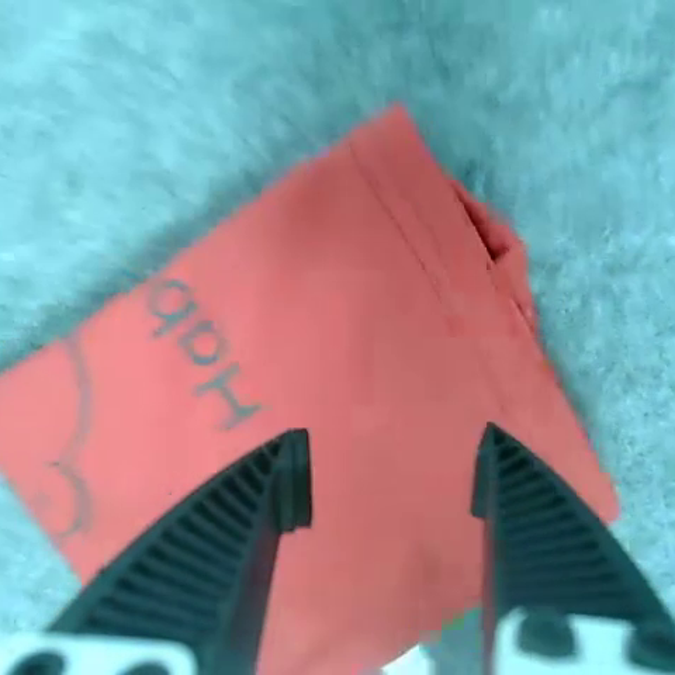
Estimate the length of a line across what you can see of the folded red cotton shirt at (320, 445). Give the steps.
True size ~ 14.2 cm
Edge pixels: (185, 251), (443, 621)
Size in pixels = sqrt((443 - 185)**2 + (621 - 251)**2) = 451 px
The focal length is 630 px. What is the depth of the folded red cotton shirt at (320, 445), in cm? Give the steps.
Depth = focal length * true size / size in pixels = 630 * 14.2 / 451 = 19.8 cm
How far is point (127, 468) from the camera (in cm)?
19.7
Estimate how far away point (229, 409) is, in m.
0.193
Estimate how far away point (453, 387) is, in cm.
18.9
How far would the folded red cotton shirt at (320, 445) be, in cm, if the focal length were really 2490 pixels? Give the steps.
Depth = focal length * true size / size in pixels = 2490 * 14.2 / 451 = 78.4 cm
